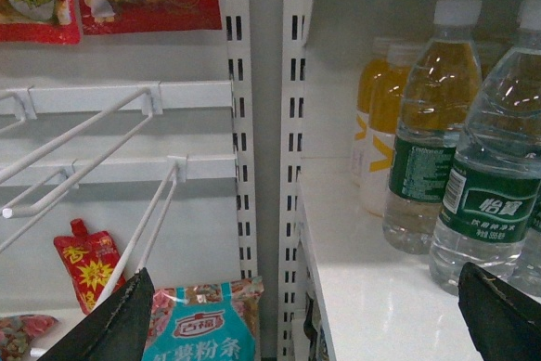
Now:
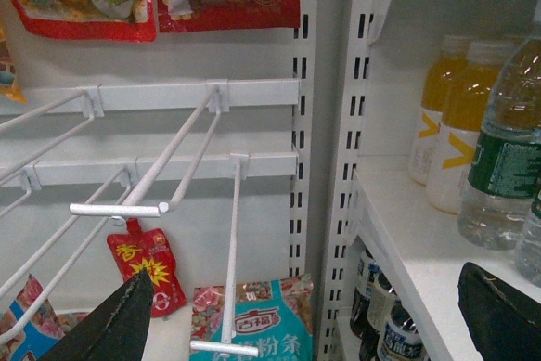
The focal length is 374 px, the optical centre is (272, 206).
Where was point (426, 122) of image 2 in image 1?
[360, 124]
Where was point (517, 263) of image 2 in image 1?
[430, 268]
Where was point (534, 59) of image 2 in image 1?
[436, 62]
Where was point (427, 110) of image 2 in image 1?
[360, 113]
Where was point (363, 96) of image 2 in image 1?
[301, 98]
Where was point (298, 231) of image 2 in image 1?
[247, 233]
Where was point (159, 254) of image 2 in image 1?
[106, 256]
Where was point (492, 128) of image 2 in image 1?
[402, 131]
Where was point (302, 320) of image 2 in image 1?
[246, 323]
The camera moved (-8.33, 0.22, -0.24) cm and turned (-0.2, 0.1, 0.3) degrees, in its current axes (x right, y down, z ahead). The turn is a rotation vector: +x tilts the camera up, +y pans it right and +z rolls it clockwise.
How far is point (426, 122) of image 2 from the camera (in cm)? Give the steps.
Match in image 1: (360, 124)
Lens distortion: small
Without the rotation = (360, 124) rotated by (0.2, -0.1, -0.3) degrees = (359, 122)
Parallax in x = 359 - 426 = -67 px
Pixels from centre = 359 - 272 = 87 px
Depth = (focal length * move right - pixels from centre * move ahead) / parallax = (374 * (-8.33) - 87 * (-0.24)) / (-67) = (-3115.42 - (-20.88)) / (-67) = -3094.54 / (-67) = 46.2 cm
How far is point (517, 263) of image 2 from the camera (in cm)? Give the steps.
Match in image 1: (430, 268)
Lens distortion: small
Without the rotation = (430, 268) rotated by (0.2, -0.1, -0.3) degrees = (429, 266)
Parallax in x = 429 - 517 = -88 px
Pixels from centre = 429 - 272 = 157 px
Depth = (focal length * move right - pixels from centre * move ahead) / parallax = (374 * (-8.33) - 157 * (-0.24)) / (-88) = (-3115.42 - (-37.68)) / (-88) = -3077.74 / (-88) = 35.0 cm
